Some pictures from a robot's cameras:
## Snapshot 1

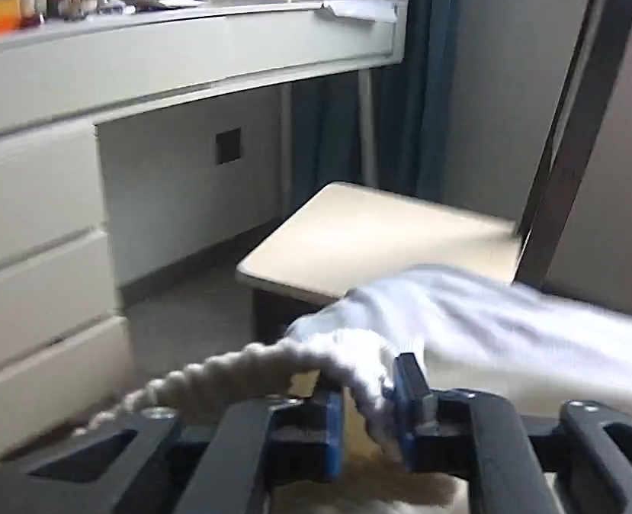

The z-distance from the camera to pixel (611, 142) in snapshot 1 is 1.26 metres.
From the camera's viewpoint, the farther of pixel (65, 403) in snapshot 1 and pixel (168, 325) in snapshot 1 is pixel (168, 325) in snapshot 1.
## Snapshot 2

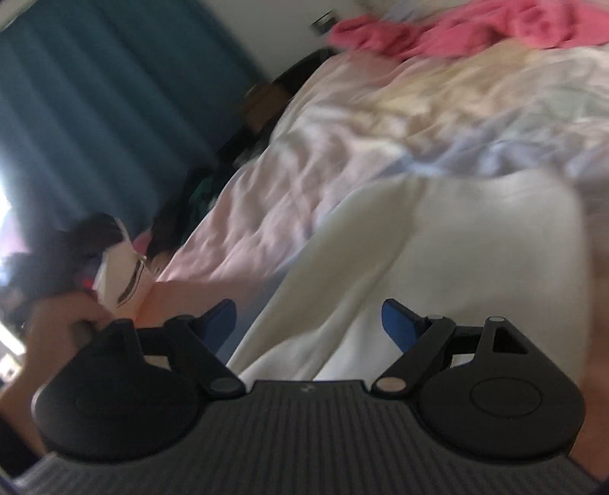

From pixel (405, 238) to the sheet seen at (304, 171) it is 0.25 metres.
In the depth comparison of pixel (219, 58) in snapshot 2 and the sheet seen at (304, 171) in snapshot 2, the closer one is the sheet seen at (304, 171) in snapshot 2.
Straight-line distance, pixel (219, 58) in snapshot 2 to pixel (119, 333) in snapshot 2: 1.77 metres.
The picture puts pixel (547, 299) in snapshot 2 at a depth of 0.11 metres.
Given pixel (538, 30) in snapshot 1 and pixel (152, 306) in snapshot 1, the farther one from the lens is pixel (152, 306) in snapshot 1.
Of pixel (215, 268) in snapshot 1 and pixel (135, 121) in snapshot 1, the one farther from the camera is pixel (215, 268) in snapshot 1.
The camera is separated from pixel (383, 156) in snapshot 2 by 0.34 metres.
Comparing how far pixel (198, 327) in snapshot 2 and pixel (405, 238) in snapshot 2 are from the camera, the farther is pixel (405, 238) in snapshot 2.
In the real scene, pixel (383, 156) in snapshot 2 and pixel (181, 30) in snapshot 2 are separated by 1.64 metres, point to point.
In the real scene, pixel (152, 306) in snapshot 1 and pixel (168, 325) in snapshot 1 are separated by 0.10 metres, point to point.
